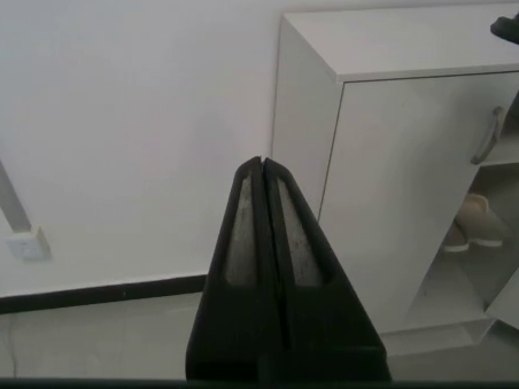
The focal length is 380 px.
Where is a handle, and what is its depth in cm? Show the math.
Position in the image: (494, 130)
Edges: (478, 164), (503, 108)
Apparent size = sqrt((503 - 478)^2 + (164 - 108)^2) = 61 px
True size ≈ 8.7 cm
Depth = focal length * true size / apparent size = 380 * 8.7 / 61 = 54.2 cm
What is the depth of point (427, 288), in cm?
93.0
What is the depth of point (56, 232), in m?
0.869
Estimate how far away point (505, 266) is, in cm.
82.5
